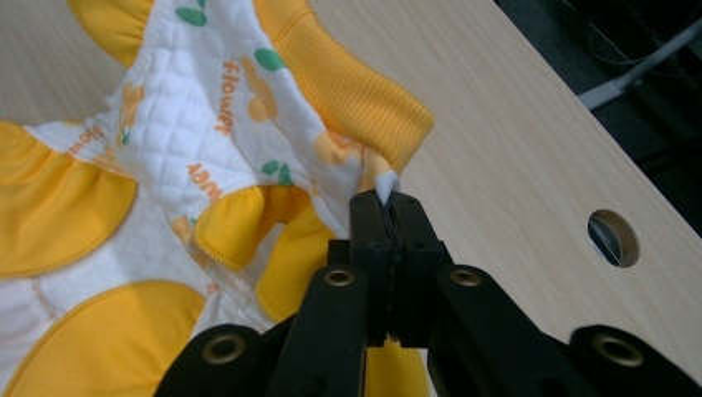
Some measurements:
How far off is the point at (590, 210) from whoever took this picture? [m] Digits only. 0.302
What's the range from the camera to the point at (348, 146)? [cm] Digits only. 10.0
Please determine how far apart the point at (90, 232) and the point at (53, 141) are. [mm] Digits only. 63
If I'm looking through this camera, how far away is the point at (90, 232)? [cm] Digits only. 20.0
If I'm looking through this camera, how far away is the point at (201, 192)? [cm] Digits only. 10.7
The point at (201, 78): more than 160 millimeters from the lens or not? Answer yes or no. no
